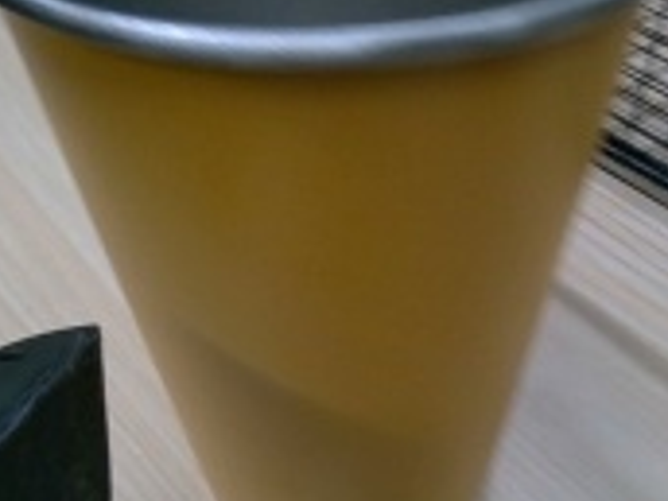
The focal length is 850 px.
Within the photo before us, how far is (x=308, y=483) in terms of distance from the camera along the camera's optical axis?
131 millimetres

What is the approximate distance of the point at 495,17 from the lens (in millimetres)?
72

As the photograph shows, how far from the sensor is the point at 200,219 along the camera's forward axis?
90 mm

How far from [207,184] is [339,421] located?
0.148ft

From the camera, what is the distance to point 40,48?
0.082 m

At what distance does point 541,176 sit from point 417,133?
0.020 meters

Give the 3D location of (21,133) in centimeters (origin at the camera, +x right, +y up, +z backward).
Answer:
(-9.7, 3.6, -27.0)

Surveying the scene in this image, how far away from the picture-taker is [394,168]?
82mm

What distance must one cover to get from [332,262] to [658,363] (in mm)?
126

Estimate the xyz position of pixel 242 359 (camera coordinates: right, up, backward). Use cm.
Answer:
(-1.2, -1.4, -10.9)

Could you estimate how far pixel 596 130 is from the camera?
0.097 meters

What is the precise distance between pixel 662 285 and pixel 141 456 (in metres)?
0.132

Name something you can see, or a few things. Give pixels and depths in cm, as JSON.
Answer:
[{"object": "cup", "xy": [332, 188], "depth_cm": 8.3}]

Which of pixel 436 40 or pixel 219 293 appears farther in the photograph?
pixel 219 293

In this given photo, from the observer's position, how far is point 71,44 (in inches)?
3.07

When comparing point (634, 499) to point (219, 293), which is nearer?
point (219, 293)

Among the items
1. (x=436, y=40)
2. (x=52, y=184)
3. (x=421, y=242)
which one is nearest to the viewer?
(x=436, y=40)

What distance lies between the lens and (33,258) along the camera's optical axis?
225 mm
